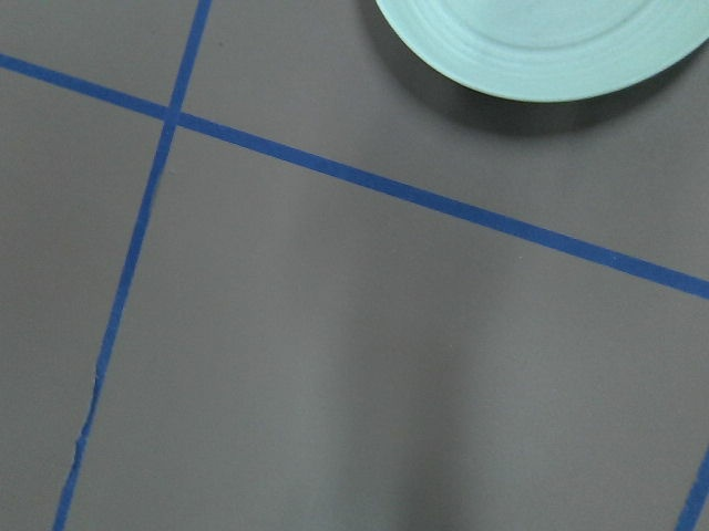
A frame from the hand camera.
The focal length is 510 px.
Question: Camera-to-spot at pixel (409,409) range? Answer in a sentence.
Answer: The camera sees the spot at pixel (409,409) at a depth of 34.2 cm.

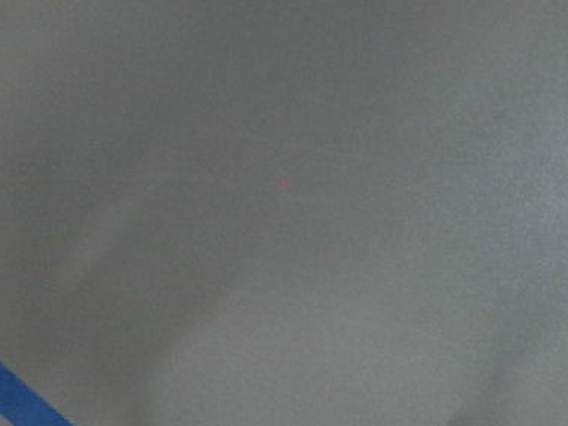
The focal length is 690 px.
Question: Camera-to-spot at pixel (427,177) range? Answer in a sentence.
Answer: The camera sees the spot at pixel (427,177) at a depth of 18.2 cm.

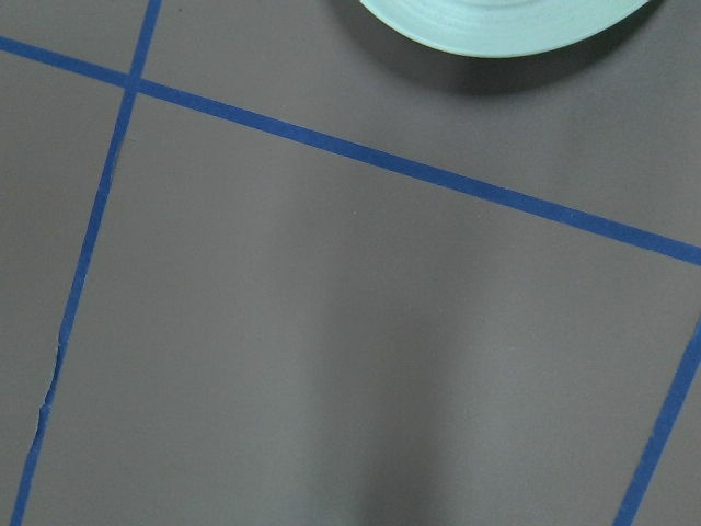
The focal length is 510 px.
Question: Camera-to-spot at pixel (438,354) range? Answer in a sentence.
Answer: The camera sees the spot at pixel (438,354) at a depth of 32.9 cm.

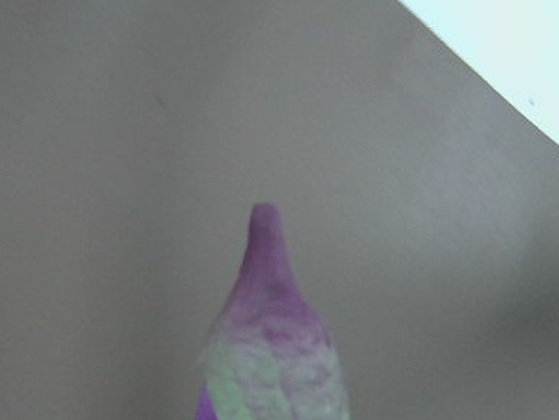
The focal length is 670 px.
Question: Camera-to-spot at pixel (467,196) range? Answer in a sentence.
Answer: The camera sees the spot at pixel (467,196) at a depth of 35.0 cm.

